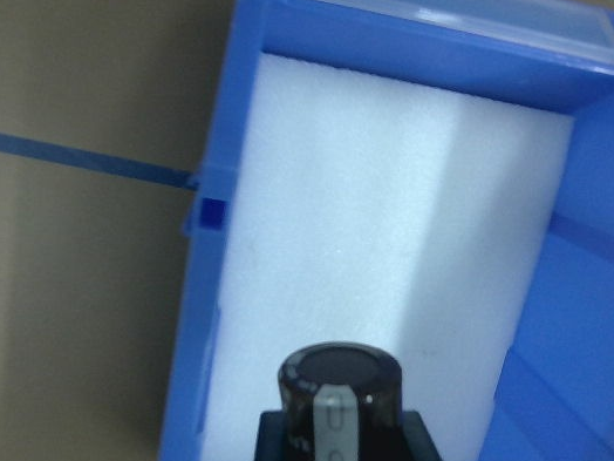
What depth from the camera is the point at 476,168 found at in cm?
32.0

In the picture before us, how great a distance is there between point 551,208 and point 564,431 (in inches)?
5.05

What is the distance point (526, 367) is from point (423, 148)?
14.8 centimetres

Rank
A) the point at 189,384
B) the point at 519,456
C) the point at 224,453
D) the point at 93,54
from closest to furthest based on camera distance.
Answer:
1. the point at 189,384
2. the point at 93,54
3. the point at 519,456
4. the point at 224,453

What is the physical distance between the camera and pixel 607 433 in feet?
0.860

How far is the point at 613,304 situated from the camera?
27.1cm

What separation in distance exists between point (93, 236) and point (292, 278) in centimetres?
11.8

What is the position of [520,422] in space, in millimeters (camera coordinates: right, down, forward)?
(130, 117, 328)

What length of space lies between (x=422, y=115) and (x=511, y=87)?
0.160ft

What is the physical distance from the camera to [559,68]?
0.870 ft

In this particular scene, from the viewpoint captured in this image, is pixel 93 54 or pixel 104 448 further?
pixel 104 448

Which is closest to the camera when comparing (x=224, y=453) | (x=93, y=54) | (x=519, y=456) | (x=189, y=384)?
(x=189, y=384)

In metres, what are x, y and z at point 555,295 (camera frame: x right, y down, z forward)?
(0.144, 0.037, 0.313)

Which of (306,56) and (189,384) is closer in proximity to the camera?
(189,384)

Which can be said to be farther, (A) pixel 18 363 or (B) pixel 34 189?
(A) pixel 18 363

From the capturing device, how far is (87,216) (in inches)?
12.09

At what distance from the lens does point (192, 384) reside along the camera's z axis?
20.7cm

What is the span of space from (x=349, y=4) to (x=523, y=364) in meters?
0.234

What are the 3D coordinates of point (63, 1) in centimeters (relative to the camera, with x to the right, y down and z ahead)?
(-12.5, -11.8, 28.0)

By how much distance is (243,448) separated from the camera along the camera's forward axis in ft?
1.134

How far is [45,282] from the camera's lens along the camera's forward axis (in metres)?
0.314

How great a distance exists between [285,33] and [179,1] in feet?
0.210

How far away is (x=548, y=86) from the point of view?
286 mm
